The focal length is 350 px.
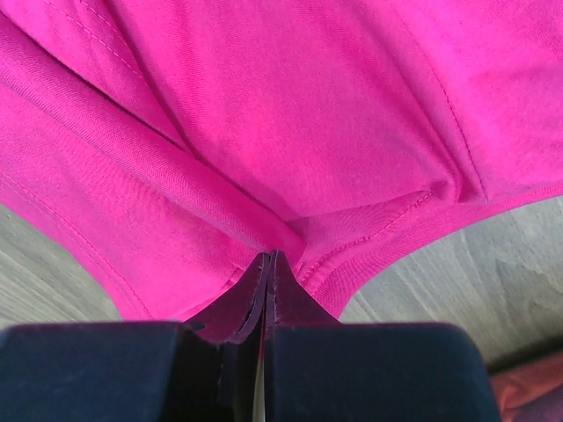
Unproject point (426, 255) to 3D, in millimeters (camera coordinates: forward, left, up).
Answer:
(186, -77, -22)

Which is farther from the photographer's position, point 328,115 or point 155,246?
point 155,246

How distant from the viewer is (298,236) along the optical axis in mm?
177

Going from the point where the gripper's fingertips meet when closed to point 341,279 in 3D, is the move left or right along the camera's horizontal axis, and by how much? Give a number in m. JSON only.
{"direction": "right", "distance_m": 0.037}

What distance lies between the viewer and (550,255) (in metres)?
0.184

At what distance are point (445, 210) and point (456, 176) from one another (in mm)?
19

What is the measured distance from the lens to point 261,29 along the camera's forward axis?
0.134m

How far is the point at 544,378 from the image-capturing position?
19.8 centimetres

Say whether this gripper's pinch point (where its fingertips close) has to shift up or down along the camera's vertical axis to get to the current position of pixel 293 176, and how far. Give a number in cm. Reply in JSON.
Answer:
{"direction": "up", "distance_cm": 3.6}

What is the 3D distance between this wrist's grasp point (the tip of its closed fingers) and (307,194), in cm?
3.6

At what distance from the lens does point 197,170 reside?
15.8cm

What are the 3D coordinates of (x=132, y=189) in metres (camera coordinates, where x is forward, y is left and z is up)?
(0.165, 0.072, 0.012)

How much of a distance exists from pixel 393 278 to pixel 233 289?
0.121 m

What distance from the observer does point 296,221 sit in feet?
0.566

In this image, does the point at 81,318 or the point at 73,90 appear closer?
the point at 73,90

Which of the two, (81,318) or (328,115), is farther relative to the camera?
(81,318)

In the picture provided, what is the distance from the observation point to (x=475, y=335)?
21.5 cm

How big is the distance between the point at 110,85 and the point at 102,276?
10.6cm

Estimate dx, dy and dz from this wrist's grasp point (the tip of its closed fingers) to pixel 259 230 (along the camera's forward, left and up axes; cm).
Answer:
(1.7, 0.6, 1.1)

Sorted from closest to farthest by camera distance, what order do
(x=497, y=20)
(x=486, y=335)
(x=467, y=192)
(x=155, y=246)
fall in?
(x=497, y=20), (x=467, y=192), (x=155, y=246), (x=486, y=335)

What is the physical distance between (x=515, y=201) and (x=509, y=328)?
9.3 cm

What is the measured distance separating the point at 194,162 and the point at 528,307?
0.205 meters

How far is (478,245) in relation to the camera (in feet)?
0.596

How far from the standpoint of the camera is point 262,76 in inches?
5.63

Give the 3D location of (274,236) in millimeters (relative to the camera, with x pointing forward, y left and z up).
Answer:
(169, 4, -11)

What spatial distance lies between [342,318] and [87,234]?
0.493ft

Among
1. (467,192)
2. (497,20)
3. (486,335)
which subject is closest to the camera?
(497,20)
